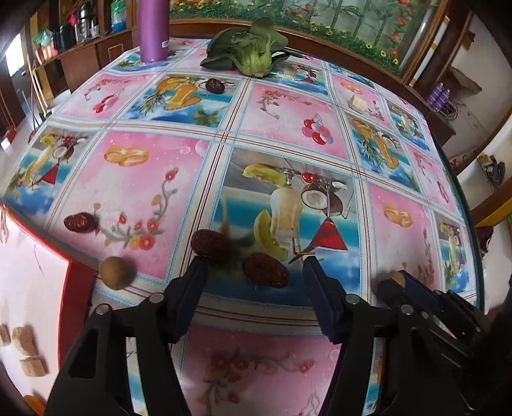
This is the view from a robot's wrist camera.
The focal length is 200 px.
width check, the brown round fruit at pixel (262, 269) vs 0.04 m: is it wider no
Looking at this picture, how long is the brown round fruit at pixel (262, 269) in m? 0.031 m
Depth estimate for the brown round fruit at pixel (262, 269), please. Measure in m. 0.116 m
